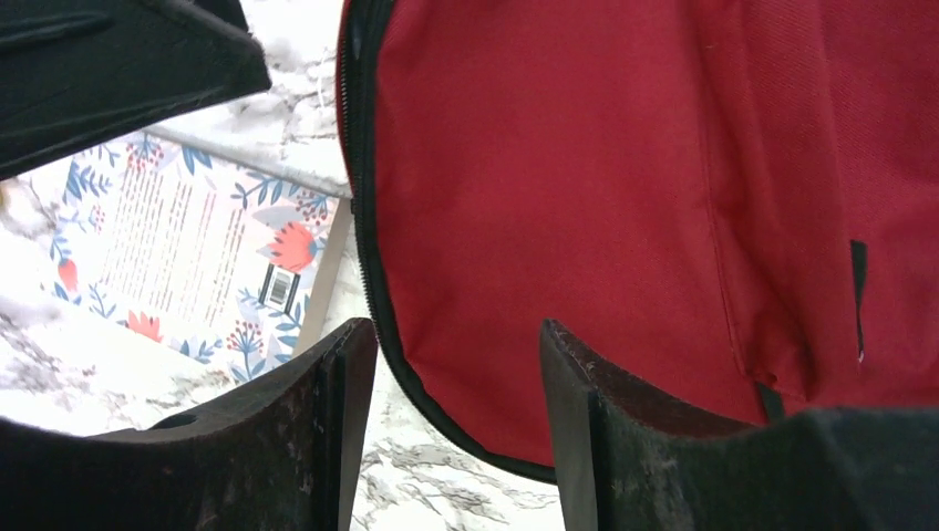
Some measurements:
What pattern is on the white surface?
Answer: Grey marble-like veining
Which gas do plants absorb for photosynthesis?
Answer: Carbon dioxide
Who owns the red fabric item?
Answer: The photo can't show who owns it.
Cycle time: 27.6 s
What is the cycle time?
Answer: 27.6 s
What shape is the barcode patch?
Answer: It is rectangular.
how far ahead of the gripper tips is the floral book at [198, 253] along its axis
Report lengths in inches. Return JSON.
Answer: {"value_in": 4.8}
